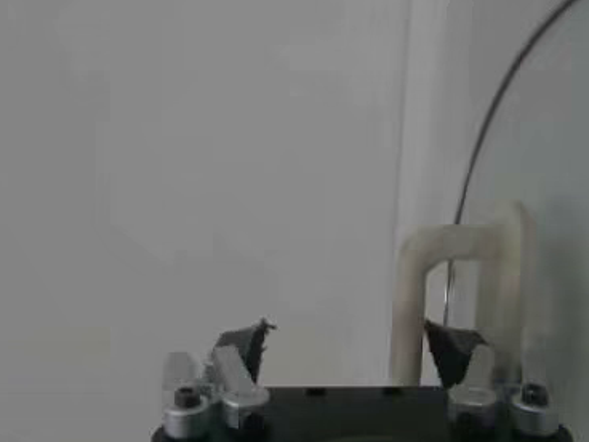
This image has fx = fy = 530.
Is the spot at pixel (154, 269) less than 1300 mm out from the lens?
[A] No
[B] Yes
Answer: B
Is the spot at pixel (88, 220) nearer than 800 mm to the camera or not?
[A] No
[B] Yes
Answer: B
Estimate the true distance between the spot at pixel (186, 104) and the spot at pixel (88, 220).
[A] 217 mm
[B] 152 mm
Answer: B
